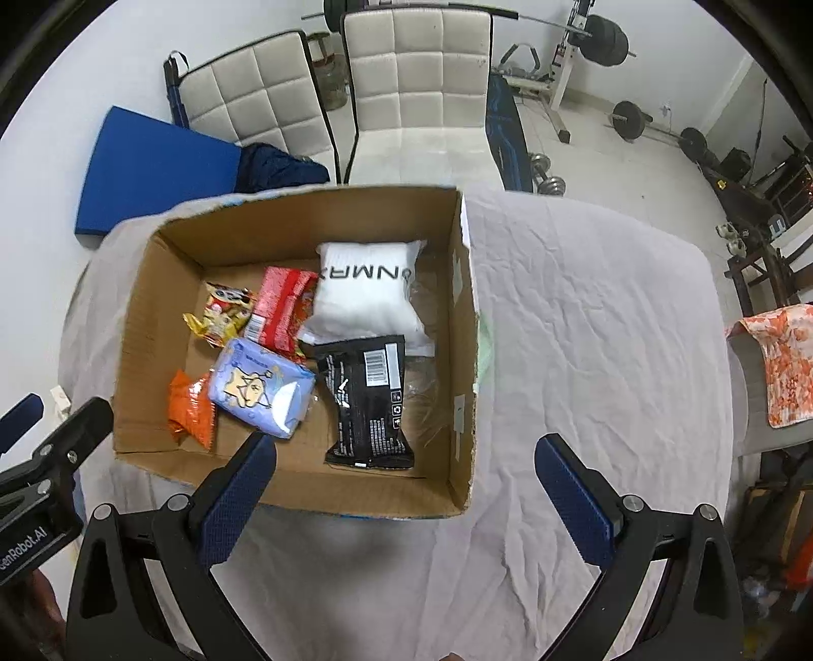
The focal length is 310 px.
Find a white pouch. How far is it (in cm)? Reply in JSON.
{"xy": [362, 290], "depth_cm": 26.7}
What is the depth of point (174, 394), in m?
0.27
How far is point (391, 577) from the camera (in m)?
0.26
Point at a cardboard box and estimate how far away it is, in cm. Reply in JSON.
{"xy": [229, 244], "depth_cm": 30.7}
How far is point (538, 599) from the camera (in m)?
0.24
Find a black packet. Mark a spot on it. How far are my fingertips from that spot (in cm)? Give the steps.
Where the fingertips would meet: pixel (405, 431), depth ≈ 12.9 cm
Black packet: pixel (362, 372), depth ≈ 27.5 cm
Forward = object depth - fingertip depth = 27.5 - 12.9 = 14.6 cm
Right of the fingertips ≈ -3.7 cm
Down from the fingertips ≈ -1.2 cm
Distance = sqrt(forward^2 + right^2 + down^2) = sqrt(14.6^2 + (-3.7)^2 + (-1.2)^2) = 15.1 cm
